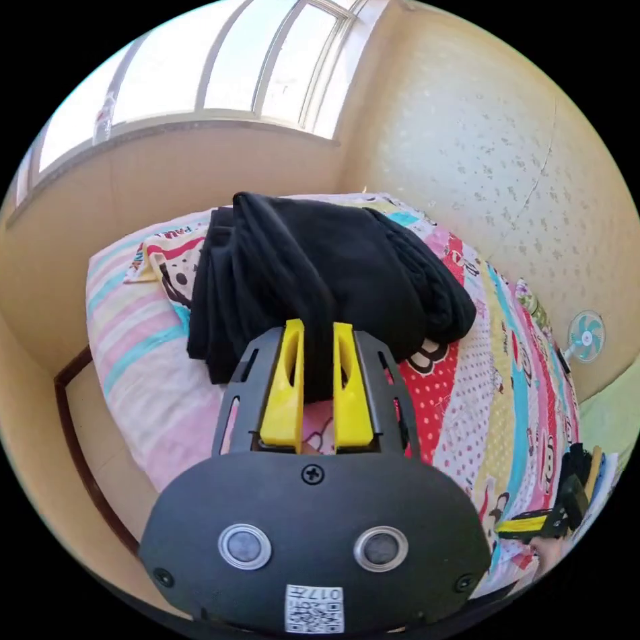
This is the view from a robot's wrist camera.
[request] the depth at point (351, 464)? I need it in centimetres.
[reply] 4.6 cm
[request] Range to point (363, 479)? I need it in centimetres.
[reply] 4.2 cm
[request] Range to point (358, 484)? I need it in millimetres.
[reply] 41 mm
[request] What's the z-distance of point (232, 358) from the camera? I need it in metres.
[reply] 0.207 m
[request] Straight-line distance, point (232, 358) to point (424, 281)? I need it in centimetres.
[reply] 34.0 cm
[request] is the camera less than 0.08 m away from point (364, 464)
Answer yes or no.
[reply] yes
